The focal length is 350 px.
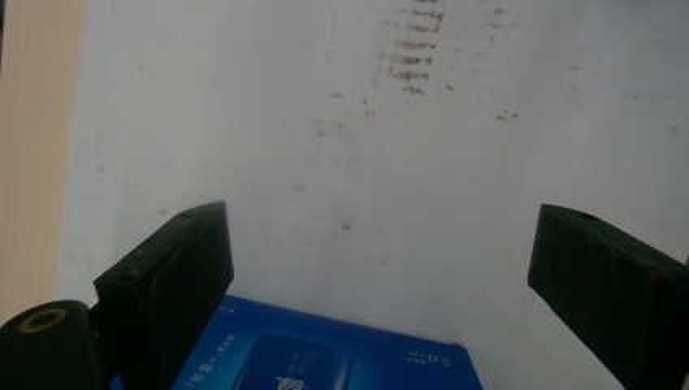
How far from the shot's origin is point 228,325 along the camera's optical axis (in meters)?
0.26

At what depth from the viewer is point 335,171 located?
278 mm

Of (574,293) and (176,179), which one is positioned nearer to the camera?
(574,293)

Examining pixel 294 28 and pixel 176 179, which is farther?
pixel 176 179

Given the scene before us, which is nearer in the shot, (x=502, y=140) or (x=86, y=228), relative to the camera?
(x=502, y=140)

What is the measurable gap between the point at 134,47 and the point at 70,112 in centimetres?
7.9

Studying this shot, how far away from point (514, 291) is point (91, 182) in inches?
14.24

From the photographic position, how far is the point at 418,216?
0.28 m

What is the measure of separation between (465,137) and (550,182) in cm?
7.3

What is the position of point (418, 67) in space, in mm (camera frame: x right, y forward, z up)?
(55, 263, 96)

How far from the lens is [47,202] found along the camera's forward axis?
30.6cm

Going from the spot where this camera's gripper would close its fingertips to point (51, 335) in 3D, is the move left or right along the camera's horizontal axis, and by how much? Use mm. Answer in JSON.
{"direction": "left", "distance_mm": 55}

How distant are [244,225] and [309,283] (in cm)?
7.2

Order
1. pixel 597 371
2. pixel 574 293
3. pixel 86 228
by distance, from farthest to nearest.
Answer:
pixel 86 228
pixel 597 371
pixel 574 293

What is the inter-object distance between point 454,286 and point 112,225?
0.960 ft

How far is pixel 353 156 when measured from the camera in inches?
10.85

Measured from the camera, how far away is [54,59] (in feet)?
0.94

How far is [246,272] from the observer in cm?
29.7

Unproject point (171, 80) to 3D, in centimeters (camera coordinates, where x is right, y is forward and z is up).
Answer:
(-13.9, 28.0, 9.2)

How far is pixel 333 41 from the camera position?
266 millimetres

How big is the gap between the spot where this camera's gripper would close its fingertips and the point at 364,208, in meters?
0.17

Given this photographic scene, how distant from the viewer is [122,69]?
282mm

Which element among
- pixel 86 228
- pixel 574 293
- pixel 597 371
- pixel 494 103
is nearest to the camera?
pixel 574 293

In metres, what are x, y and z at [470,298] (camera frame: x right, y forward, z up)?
(0.101, 0.283, -0.083)

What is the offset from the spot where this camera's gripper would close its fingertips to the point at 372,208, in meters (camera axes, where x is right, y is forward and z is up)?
(0.012, 0.166, -0.003)

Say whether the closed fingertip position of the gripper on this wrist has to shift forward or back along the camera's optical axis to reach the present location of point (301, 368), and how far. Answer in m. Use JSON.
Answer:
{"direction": "forward", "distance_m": 0.112}

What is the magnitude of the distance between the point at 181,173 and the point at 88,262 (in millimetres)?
122
